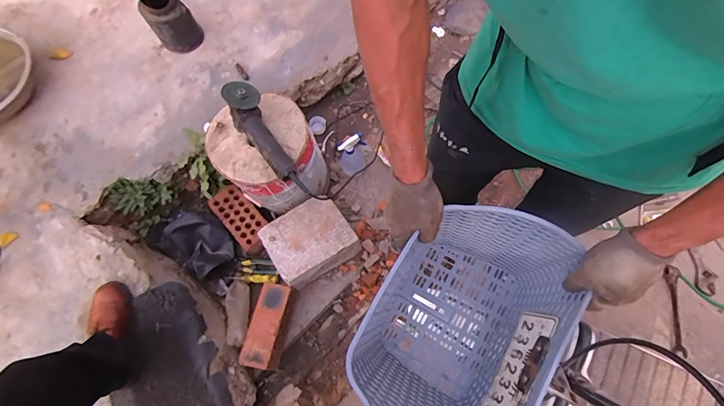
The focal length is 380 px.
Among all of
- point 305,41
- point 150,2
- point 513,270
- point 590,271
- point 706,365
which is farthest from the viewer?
point 305,41

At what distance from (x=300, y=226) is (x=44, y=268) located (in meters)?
0.695

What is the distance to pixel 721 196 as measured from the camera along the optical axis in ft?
1.183

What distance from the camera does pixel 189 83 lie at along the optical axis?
1.323 metres

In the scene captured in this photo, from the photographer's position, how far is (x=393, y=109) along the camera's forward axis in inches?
17.67

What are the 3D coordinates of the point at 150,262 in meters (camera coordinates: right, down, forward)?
(-0.631, 0.180, 1.190)

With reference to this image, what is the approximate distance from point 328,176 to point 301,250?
1.120ft

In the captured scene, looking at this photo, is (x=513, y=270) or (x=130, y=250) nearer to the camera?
(x=513, y=270)

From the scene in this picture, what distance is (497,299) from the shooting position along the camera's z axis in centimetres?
70.2

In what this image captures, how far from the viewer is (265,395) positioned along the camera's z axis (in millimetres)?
1137

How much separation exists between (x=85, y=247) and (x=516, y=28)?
124.0 cm

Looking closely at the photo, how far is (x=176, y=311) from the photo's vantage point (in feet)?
3.532

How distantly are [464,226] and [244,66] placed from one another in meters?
1.074

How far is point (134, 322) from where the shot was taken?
1069 mm

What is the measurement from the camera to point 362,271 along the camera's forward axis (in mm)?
1243

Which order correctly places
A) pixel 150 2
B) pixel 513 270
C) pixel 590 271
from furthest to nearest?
pixel 150 2, pixel 513 270, pixel 590 271

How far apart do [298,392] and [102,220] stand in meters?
0.774

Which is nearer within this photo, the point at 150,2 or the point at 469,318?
the point at 469,318

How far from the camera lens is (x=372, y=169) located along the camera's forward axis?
139.4 cm

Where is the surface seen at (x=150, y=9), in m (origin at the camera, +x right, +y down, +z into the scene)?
(-0.643, -0.596, 1.218)

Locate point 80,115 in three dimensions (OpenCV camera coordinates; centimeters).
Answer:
(-89.1, -28.0, 128.4)

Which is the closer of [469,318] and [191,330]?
[469,318]

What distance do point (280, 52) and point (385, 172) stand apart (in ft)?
1.864
